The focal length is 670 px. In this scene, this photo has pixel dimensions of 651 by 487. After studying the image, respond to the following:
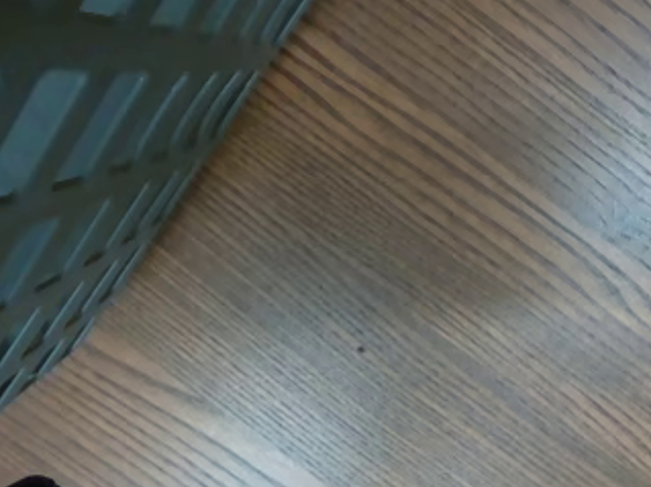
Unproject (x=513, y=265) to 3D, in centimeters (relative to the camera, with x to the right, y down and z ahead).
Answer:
(7.6, 0.9, 26.1)

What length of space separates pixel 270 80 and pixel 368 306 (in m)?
0.100

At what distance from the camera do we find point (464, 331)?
10.67 inches

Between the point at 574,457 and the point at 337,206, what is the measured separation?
0.147 metres

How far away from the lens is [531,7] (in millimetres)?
243

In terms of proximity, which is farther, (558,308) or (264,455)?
(264,455)

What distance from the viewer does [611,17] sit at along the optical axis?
0.237 meters

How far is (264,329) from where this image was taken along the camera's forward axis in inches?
11.51

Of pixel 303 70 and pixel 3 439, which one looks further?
pixel 3 439

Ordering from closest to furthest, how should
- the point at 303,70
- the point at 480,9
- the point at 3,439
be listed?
1. the point at 480,9
2. the point at 303,70
3. the point at 3,439

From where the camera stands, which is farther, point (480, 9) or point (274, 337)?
point (274, 337)

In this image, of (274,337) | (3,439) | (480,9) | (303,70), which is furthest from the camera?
(3,439)

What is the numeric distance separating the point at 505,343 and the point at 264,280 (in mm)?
105

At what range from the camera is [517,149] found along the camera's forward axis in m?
0.253

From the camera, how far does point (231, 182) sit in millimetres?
283

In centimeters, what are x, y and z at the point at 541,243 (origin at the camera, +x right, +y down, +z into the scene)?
(8.6, 0.0, 25.7)

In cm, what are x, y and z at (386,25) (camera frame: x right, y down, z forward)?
(2.4, -8.3, 25.7)

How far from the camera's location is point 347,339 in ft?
0.931

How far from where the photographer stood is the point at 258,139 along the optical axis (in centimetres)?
27.7

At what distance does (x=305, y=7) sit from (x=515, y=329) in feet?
0.495

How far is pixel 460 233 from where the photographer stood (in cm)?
26.4

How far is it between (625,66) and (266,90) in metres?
0.138

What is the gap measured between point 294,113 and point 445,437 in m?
0.151
